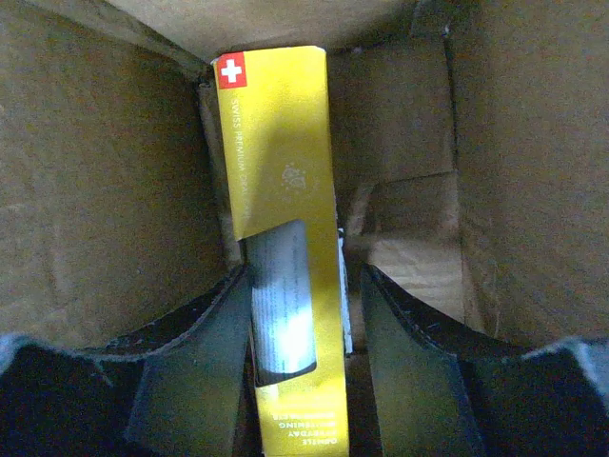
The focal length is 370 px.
Input: I need the actual distance from the surface at <253, 182> to the surface at <303, 323>, not the on-screen one.
Output: roughly 60 millimetres
Input: Give me the range from the camera to the surface at <202, 402>.
Output: roughly 81 millimetres
Input: I want to know how far the surface at <394, 351> is from the camera.
Output: roughly 89 millimetres
